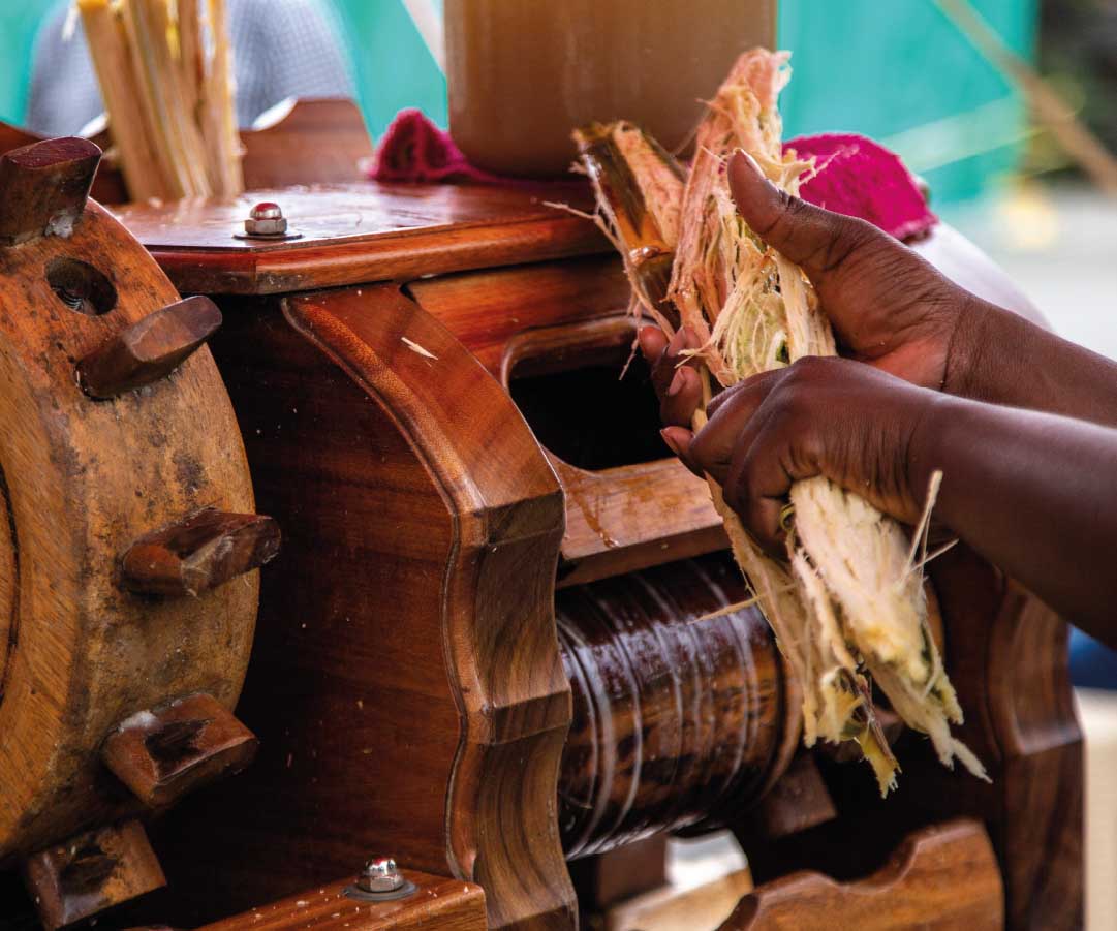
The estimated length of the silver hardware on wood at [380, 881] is three centimetres.
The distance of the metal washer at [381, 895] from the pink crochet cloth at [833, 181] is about forty-nine centimetres.
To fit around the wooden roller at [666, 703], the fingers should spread sixteen centimetres.
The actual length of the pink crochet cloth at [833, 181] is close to thirty-one centimetres.
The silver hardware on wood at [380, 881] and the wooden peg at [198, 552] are eighteen centimetres apart.
